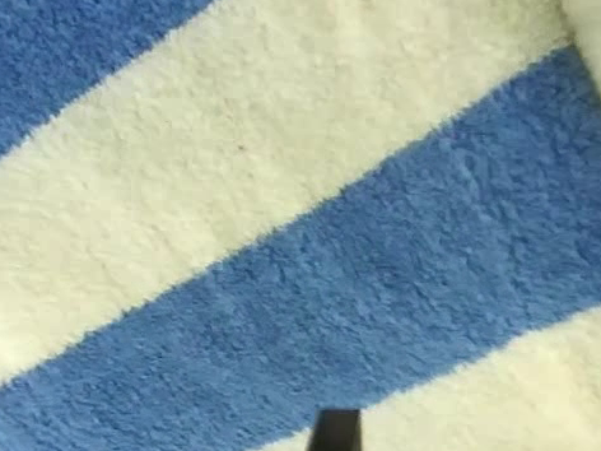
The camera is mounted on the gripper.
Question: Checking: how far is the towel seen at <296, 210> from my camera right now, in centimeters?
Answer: 31.7

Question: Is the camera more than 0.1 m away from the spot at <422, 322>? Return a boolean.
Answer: True

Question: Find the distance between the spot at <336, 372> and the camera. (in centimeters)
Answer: 33.3

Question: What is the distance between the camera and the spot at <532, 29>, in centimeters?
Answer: 25.2

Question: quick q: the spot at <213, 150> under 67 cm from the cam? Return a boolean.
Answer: True

